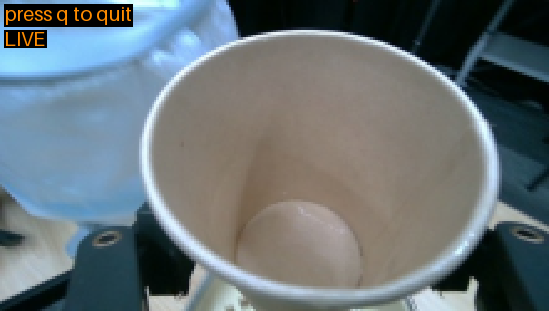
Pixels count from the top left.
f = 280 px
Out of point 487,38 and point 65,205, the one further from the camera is point 487,38.
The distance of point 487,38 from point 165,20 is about one hundred ninety-two centimetres.
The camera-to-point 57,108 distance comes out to sixteen centimetres.
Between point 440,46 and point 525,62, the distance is fifty-three centimetres.
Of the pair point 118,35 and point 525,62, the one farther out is point 525,62.
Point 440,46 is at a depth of one hundred ninety-one centimetres.
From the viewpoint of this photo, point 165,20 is eighteen centimetres away.
